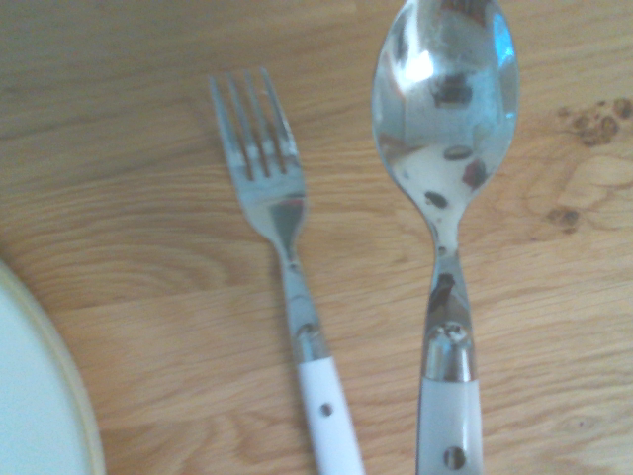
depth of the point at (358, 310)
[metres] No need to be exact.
0.23
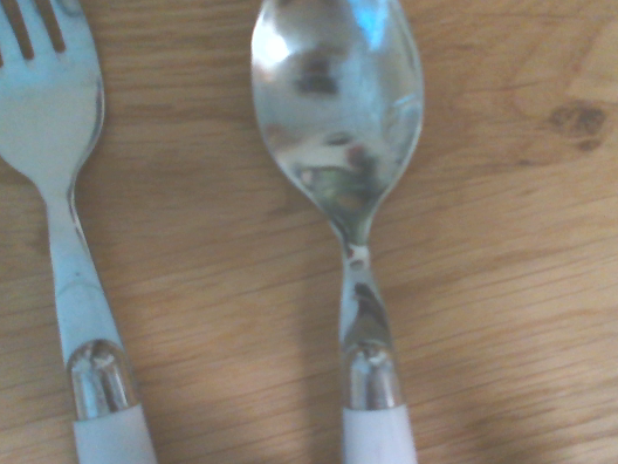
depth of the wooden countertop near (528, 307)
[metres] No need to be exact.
0.15
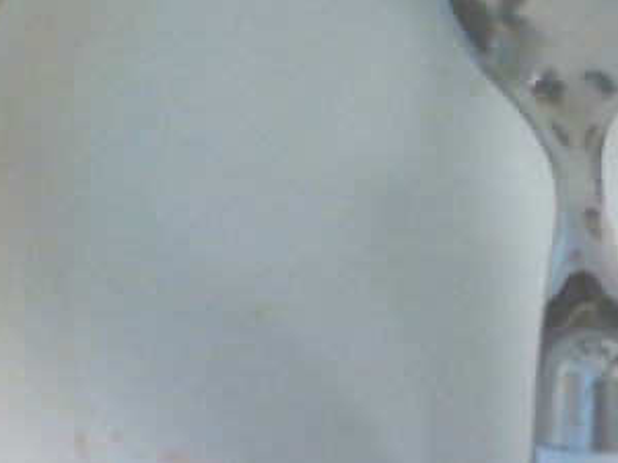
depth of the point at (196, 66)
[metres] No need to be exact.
0.15
